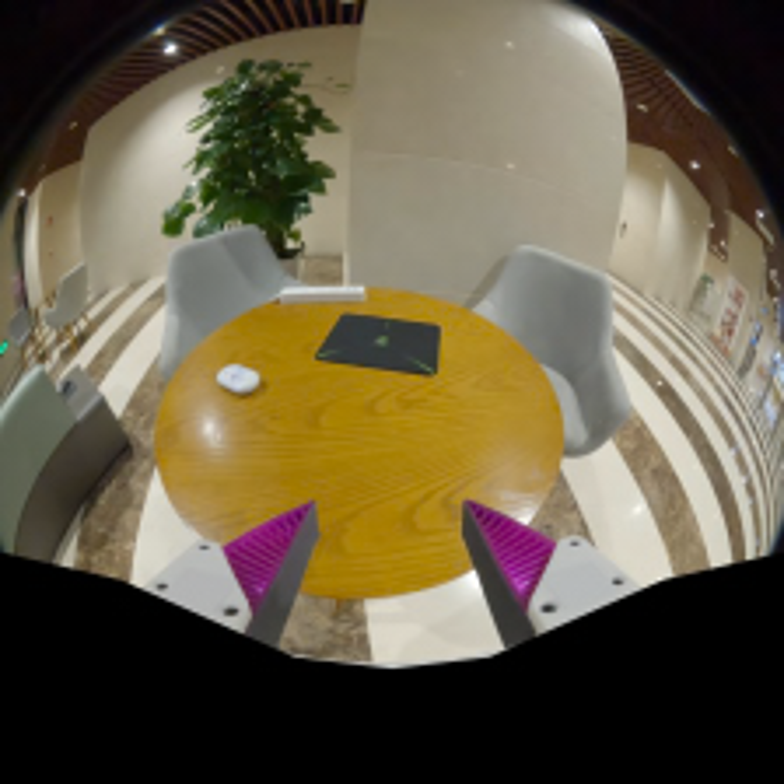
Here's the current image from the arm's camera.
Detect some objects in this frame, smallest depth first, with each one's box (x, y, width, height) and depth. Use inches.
1. white computer mouse: [217, 364, 42, 32]; 20.1 in
2. black laptop: [315, 315, 126, 59]; 26.0 in
3. white rectangular box: [280, 287, 88, 17]; 30.7 in
4. grey chair: [476, 245, 154, 210]; 45.0 in
5. grey chair: [161, 228, 137, 154]; 45.2 in

